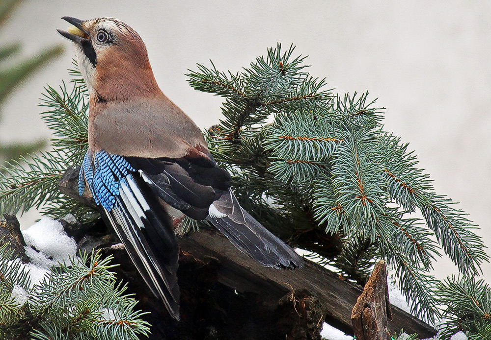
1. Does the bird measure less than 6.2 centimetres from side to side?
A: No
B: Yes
A: No
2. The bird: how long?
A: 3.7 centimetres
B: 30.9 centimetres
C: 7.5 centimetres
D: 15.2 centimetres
B: 30.9 centimetres
